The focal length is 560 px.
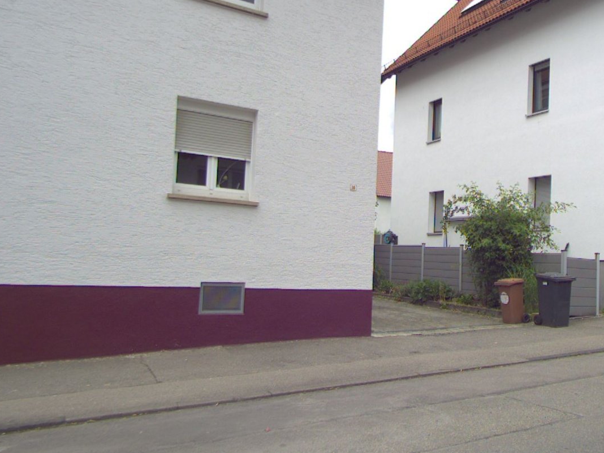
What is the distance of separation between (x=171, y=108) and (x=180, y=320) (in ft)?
9.75

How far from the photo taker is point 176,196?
8.35 m

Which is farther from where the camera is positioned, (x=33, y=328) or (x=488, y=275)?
(x=488, y=275)

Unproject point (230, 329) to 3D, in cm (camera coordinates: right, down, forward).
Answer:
(-106, 151, 866)

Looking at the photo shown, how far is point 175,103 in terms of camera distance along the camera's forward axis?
8.52 metres

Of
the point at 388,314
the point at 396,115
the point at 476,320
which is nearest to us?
the point at 476,320

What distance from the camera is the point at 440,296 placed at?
14.7 metres

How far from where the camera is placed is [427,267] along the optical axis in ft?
53.0

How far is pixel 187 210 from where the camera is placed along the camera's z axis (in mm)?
8422

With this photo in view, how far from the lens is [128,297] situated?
805cm

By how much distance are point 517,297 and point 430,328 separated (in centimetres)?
256

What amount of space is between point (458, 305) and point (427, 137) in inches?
326

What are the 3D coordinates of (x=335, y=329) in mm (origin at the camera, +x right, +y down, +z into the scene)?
(573, 1668, 9364)

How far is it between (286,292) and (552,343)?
4362mm

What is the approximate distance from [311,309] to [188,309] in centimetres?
199

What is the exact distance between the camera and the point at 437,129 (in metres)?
19.5

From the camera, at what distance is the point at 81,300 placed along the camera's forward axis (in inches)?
308

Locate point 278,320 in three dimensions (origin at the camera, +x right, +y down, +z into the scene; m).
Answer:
(-0.36, 1.44, 8.96)

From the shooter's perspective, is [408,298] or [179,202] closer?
[179,202]

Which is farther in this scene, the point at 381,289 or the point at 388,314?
the point at 381,289

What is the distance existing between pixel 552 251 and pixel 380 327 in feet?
15.1

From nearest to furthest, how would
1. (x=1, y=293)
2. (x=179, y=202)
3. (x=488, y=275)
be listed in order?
(x=1, y=293), (x=179, y=202), (x=488, y=275)

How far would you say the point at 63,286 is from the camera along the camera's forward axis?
7.73 meters
